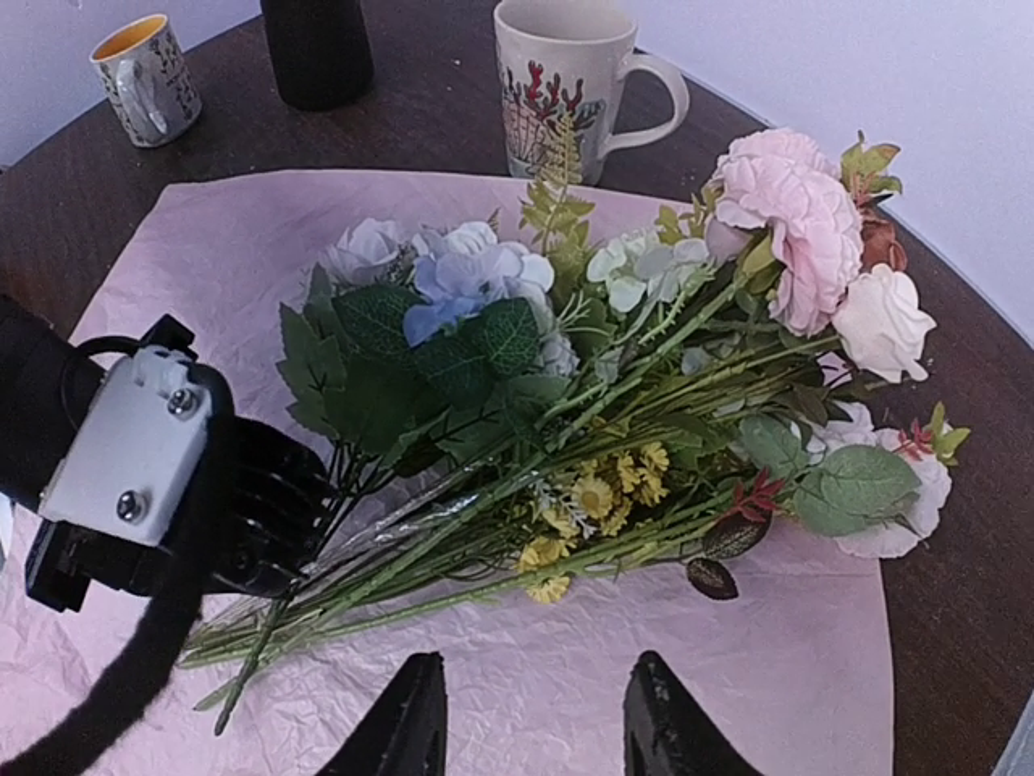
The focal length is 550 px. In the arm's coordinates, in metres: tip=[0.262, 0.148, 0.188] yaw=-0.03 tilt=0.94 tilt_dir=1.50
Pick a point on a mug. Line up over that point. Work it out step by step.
Mug: pixel (569, 57)
Spot straight below the gripper: (517, 675)
Gap right in the picture ≈ 0.031 m
Gap up in the picture ≈ 0.311 m
Picture right, in the arm's axes = (cos(yaw), sin(yaw)) = (cos(-0.03), sin(-0.03)) = (1.000, -0.030)
Picture up, in the arm's axes = (-sin(yaw), cos(yaw)) = (0.030, 1.000)
Move = gap right * picture right + gap up * picture up = 0.031 * (1.000, -0.030) + 0.311 * (0.030, 1.000) = (0.040, 0.310) m
Goal = tip + move = (0.262, 0.148) + (0.040, 0.310) = (0.302, 0.458) m
Length of the move = sqrt(0.040^2 + 0.310^2) = 0.313 m
Lined up before moving (within 0.02 m)? 0.313 >= 0.02, so no
